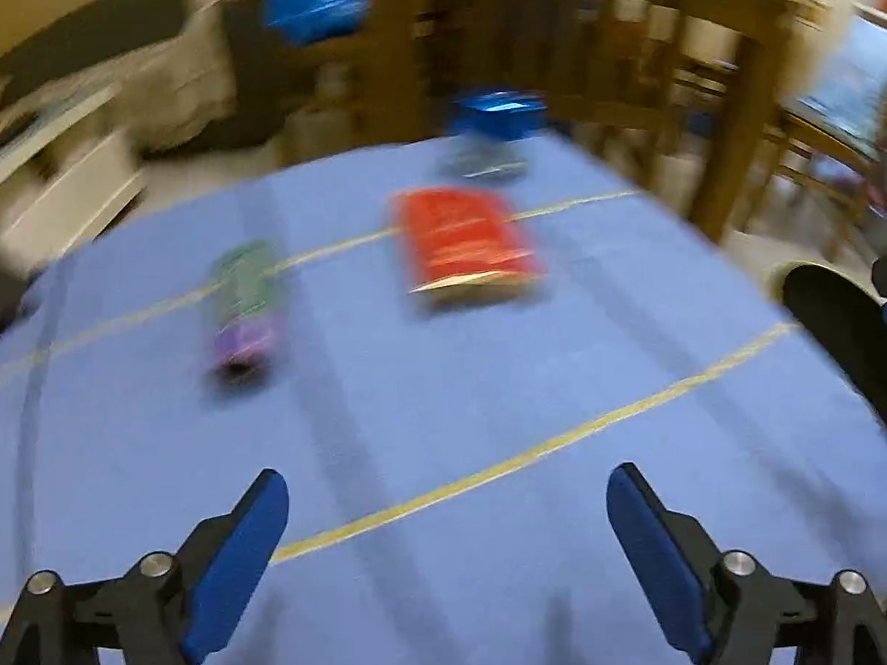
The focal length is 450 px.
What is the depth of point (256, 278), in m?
0.21
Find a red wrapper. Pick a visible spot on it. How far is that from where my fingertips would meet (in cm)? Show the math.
Where the fingertips would meet: pixel (444, 471), depth ≈ 13.1 cm
Red wrapper: pixel (464, 243), depth ≈ 22.3 cm
Forward = object depth - fingertip depth = 22.3 - 13.1 = 9.2 cm
Right of the fingertips ≈ 1.0 cm
Down from the fingertips ≈ -9.1 cm
Straight-line distance = √(forward² + right² + down²) = √(9.2² + 1.0² + (-9.1)²) = 13.0 cm
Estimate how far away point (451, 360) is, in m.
0.19
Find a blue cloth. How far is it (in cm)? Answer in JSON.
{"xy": [480, 646], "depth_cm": 11.6}
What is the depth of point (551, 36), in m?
0.58
